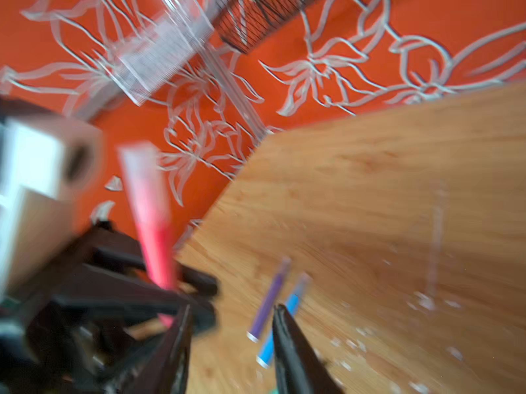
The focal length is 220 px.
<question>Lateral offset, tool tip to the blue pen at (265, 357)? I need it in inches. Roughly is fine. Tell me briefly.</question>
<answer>Estimate: 2in to the right.</answer>
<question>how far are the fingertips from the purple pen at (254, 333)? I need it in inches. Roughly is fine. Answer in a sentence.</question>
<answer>The fingertips are 11in from the purple pen at (254, 333).</answer>
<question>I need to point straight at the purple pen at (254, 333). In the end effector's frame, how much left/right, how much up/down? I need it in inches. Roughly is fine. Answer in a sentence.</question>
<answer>The alignment correction needed for the purple pen at (254, 333) in the gripper frame is 1in to the right and 10in down.</answer>
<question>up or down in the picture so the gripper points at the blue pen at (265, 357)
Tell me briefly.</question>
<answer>In the picture, down.</answer>
